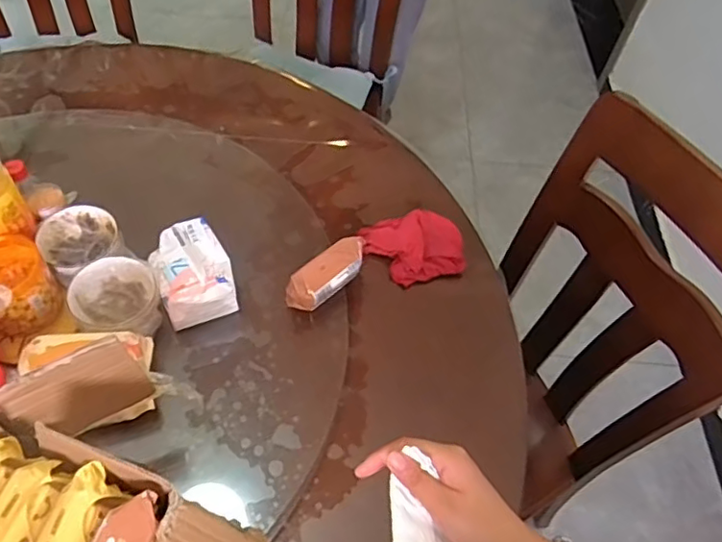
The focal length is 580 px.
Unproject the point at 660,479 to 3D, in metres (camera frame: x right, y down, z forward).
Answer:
(0.756, 0.527, 1.519)

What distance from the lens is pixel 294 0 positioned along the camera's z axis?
1.59 metres

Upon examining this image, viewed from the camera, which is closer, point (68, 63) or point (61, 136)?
point (61, 136)

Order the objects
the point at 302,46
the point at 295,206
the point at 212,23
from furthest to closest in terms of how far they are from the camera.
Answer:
the point at 212,23, the point at 302,46, the point at 295,206

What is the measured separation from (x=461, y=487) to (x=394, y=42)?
1.50 m

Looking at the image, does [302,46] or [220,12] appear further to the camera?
[220,12]

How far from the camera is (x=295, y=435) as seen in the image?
0.75m

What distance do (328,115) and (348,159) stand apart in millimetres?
154

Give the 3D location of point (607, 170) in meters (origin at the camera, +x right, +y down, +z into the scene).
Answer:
(0.386, -0.158, 0.939)

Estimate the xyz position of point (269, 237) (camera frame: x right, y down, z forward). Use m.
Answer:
(-0.148, -0.053, 0.936)

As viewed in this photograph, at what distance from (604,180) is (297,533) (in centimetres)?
69.7

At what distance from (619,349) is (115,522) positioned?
0.86 m

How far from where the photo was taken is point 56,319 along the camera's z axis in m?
0.77

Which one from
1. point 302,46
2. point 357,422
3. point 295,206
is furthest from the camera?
point 302,46

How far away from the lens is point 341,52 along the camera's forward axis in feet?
5.56

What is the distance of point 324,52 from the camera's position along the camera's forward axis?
1696 millimetres

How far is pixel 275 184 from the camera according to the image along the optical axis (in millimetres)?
976

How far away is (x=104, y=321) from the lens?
0.76 m

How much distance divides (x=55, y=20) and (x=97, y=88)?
700mm

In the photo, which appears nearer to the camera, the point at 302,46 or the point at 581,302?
the point at 581,302

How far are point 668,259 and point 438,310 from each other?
347 millimetres

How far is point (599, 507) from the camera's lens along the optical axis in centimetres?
151.6

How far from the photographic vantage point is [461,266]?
919mm
